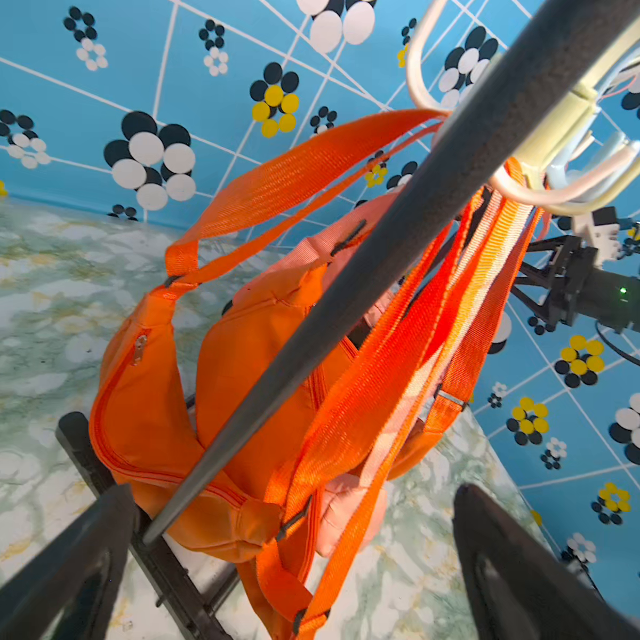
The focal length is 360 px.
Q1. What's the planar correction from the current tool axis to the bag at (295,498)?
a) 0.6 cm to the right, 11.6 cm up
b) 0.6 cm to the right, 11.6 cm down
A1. b

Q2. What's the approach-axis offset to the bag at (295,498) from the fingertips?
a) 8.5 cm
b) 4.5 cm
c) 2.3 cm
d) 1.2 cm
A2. a

